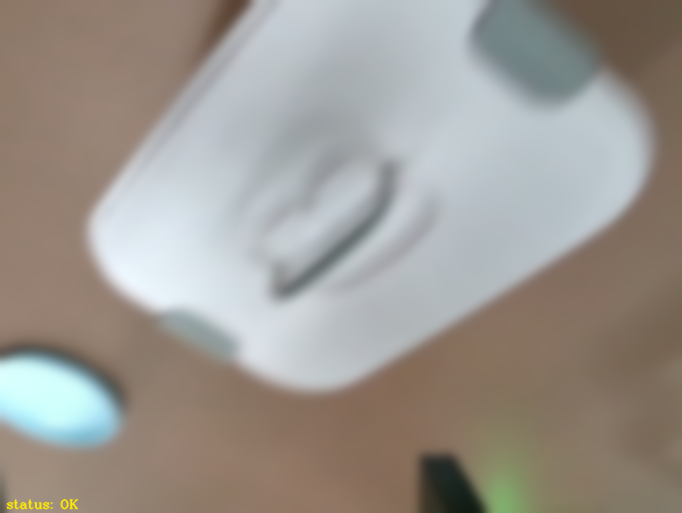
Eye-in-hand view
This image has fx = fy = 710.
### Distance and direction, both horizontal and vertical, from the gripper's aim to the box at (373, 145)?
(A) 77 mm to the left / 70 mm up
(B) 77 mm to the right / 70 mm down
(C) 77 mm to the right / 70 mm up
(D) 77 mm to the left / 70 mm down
(C) 77 mm to the right / 70 mm up

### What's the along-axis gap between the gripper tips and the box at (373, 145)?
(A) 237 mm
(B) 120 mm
(A) 237 mm

